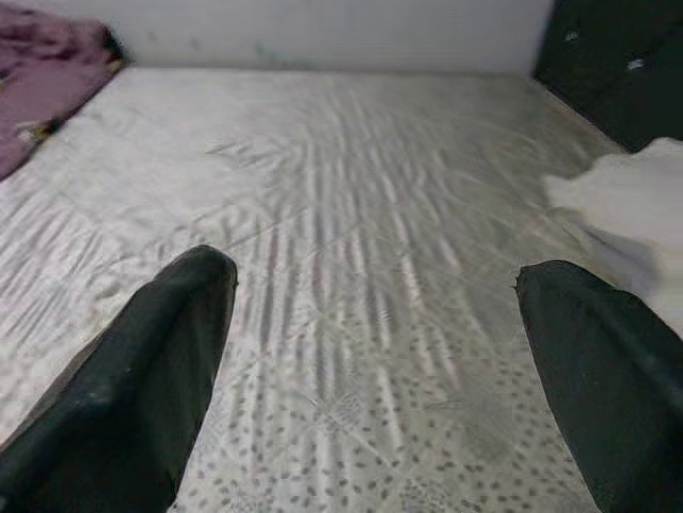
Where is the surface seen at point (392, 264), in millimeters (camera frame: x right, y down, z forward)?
(73, 18, 647)

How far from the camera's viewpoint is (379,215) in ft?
2.440

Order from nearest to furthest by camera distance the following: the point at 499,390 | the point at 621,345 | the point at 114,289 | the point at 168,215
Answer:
the point at 621,345, the point at 499,390, the point at 114,289, the point at 168,215

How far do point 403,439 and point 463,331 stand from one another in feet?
0.565

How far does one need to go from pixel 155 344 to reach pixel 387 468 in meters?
0.409

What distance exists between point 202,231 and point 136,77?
76.2 cm

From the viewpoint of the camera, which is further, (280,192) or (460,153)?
(460,153)

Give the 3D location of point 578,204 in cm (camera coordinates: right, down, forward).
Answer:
(38.1, -7.7, 70.2)

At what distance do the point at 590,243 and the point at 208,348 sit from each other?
0.721 metres

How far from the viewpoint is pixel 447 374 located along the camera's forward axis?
503 mm

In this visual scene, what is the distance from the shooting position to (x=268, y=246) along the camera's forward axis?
0.662m

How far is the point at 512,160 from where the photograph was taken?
927mm

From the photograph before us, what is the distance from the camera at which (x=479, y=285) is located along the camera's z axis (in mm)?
623

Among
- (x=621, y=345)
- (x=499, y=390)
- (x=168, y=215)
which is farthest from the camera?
(x=168, y=215)

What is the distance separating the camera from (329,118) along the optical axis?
1042mm

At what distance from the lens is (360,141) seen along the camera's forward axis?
0.955 m

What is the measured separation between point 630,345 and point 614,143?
1132 millimetres

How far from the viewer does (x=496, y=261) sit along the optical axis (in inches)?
26.32

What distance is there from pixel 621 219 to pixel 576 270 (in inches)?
25.31

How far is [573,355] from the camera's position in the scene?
0.267 feet

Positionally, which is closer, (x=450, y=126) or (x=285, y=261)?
(x=285, y=261)

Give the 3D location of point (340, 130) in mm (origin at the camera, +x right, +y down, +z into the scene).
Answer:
(-5, -276, 988)

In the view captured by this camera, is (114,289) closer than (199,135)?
Yes
